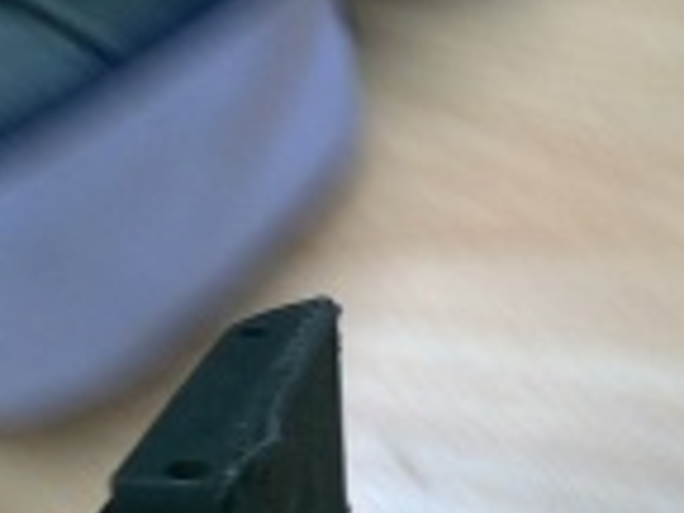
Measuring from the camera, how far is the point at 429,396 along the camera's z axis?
16.0 centimetres

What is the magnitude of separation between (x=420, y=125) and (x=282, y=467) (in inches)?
5.06

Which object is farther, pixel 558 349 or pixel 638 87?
pixel 638 87

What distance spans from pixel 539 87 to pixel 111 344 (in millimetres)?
99

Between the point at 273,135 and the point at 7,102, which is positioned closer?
the point at 273,135

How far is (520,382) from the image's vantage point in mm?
159

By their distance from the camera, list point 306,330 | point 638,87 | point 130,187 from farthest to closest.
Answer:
point 638,87, point 130,187, point 306,330

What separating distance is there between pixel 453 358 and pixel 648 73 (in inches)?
3.12

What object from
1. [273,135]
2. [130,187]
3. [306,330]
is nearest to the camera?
[306,330]

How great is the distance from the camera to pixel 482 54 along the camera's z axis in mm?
214

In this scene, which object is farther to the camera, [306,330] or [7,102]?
[7,102]

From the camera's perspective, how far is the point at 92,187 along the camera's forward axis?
0.14 m

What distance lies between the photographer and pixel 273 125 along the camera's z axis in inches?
6.76

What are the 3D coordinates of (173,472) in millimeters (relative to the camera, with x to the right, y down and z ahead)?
(-12, 15, 74)

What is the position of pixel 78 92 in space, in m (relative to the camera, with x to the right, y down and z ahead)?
(-0.033, -0.020, 0.141)

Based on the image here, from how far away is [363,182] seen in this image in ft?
0.64

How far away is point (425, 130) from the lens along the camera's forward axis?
7.90 inches

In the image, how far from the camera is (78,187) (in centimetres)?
14.2

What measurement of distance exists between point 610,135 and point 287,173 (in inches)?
2.45

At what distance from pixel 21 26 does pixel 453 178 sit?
0.304 ft

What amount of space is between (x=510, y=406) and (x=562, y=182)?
0.05m

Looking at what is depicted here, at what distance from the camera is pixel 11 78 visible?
0.21m

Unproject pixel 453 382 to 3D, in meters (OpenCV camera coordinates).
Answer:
(0.018, 0.020, 0.161)
